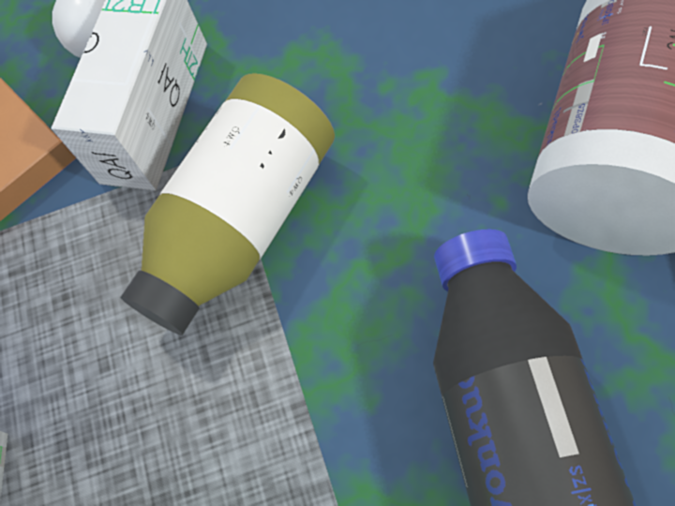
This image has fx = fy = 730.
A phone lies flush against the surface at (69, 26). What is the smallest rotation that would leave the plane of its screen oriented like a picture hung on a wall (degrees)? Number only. 41
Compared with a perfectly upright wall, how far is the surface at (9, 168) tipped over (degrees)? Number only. 90
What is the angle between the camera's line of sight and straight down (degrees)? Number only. 26
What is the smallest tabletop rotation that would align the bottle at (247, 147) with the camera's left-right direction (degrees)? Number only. 61
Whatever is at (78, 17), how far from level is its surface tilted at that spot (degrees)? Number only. 36
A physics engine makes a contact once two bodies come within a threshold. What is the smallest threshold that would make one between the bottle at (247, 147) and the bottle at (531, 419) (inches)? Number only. 3
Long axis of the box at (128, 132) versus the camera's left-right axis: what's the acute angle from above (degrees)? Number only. 78
